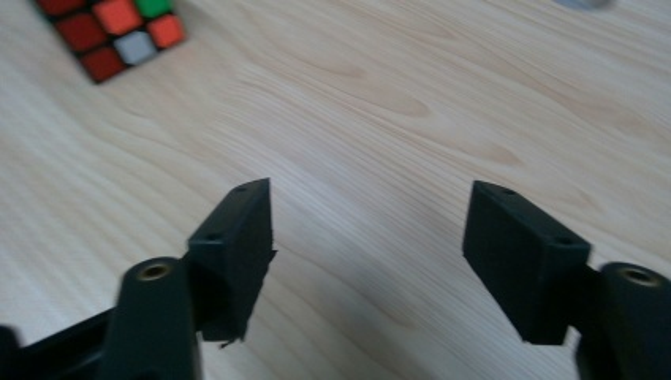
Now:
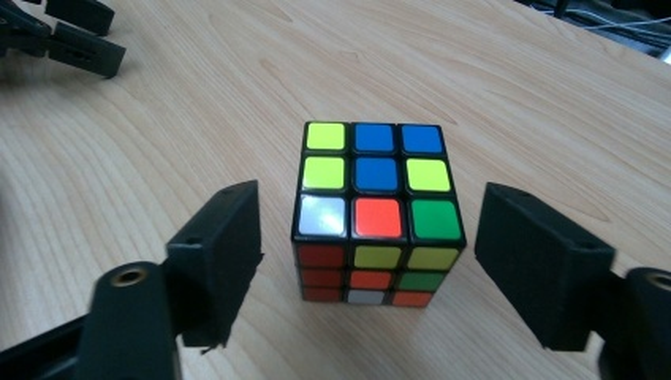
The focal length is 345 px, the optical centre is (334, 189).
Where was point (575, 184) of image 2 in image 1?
[431, 16]
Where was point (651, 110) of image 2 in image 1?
out of view
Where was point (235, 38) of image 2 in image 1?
out of view
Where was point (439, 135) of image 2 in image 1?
out of view
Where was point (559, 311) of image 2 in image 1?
on the gripper
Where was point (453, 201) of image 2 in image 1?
moved
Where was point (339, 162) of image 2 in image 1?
out of view
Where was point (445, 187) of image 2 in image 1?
out of view
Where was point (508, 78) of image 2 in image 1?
out of view
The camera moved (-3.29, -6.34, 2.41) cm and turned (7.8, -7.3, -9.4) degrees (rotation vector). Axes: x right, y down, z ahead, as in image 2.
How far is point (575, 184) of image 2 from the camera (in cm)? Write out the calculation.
Same point in image 1: (431, 16)
Lens distortion: small
Without the rotation = (431, 16) rotated by (-7.8, 7.3, 9.4) degrees = (497, 86)
Parallax in y = 86 - 184 = -98 px
Pixels from centre = 86 - 189 = -103 px
Depth = (focal length · move down - pixels from centre · move ahead) / parallax = (345 · (-6.34) - (-103) · 2.41) / (-98) = (-2187.3 - (-248.23)) / (-98) = -1939.07 / (-98) = 19.8 cm
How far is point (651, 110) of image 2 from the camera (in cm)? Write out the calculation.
Same point in image 1: out of view, so can't triangulate
Depth by eye ≈ 23.6 cm
